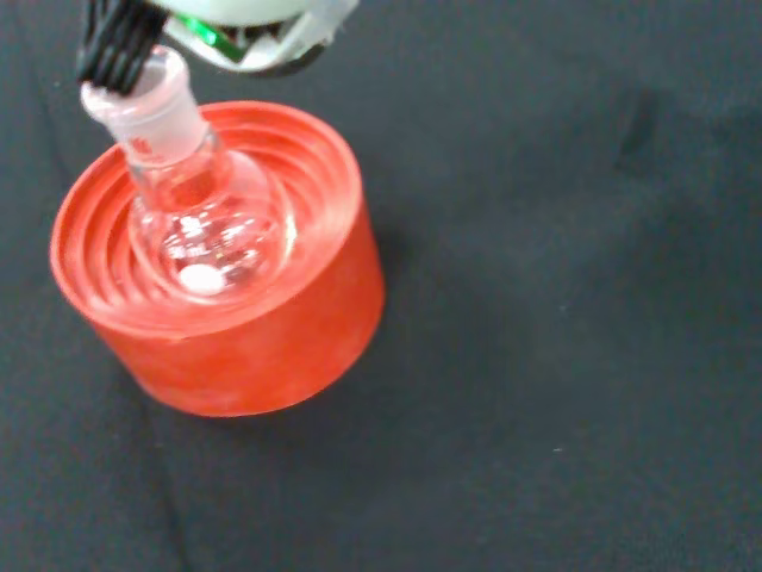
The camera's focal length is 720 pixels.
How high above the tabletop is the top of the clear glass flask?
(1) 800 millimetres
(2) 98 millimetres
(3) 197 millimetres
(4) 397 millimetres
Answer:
(2) 98 millimetres
